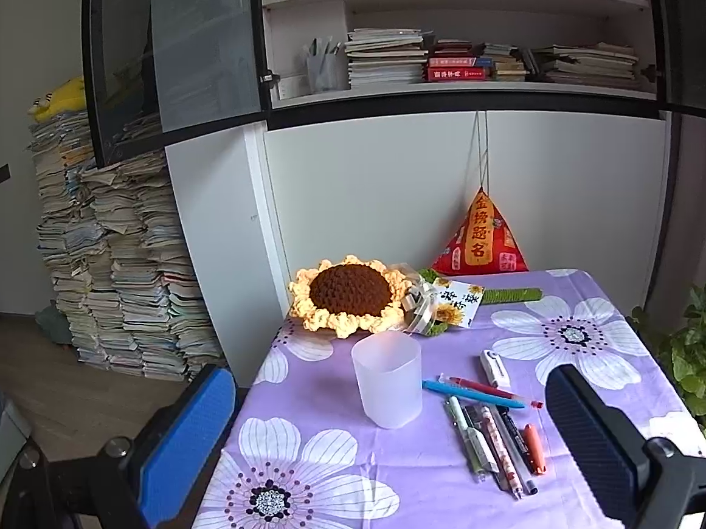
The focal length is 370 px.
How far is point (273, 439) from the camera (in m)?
0.399
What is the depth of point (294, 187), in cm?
87.6
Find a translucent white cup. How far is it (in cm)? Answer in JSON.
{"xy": [386, 380], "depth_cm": 38.2}
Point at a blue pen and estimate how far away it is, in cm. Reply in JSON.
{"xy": [470, 393], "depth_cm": 43.4}
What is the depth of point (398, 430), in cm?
41.0
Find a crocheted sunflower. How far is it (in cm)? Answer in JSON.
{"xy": [349, 294], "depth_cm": 57.5}
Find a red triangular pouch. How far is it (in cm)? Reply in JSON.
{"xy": [480, 243], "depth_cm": 78.1}
